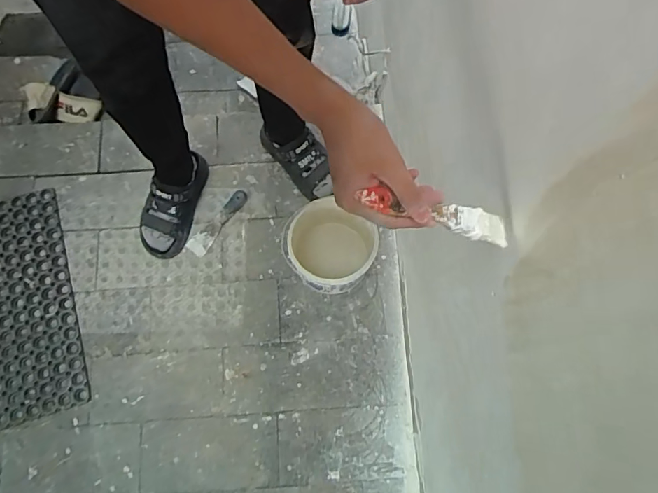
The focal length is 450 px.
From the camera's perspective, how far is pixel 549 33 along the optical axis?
0.377 meters

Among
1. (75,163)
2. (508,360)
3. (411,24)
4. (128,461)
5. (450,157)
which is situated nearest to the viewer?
(508,360)

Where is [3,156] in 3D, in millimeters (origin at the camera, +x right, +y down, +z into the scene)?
(-842, -233, 1167)

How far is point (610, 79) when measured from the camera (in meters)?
0.306

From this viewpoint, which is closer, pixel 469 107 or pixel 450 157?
pixel 469 107

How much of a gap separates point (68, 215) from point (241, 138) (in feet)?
1.570

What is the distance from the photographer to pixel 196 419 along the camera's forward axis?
1.042 metres

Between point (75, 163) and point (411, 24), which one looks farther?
point (75, 163)

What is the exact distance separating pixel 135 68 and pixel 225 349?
65.1 cm

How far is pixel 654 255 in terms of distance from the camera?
275 millimetres

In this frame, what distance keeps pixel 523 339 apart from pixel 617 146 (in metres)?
0.233

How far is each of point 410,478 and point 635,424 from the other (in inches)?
31.91

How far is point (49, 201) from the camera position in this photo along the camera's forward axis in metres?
1.142

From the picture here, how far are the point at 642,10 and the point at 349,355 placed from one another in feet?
2.976

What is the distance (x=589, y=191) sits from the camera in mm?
338

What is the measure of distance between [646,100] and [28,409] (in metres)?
1.249

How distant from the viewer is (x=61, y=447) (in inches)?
40.16

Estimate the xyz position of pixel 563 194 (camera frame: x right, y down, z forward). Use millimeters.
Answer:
(194, -43, 372)

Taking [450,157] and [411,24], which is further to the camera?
[411,24]

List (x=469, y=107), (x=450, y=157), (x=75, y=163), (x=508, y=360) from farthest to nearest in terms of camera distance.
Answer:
(x=75, y=163), (x=450, y=157), (x=469, y=107), (x=508, y=360)

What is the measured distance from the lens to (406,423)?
1.040 meters

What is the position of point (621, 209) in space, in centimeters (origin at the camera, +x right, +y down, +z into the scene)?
(19.6, -2.5, 30.2)

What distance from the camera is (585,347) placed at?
0.357 meters
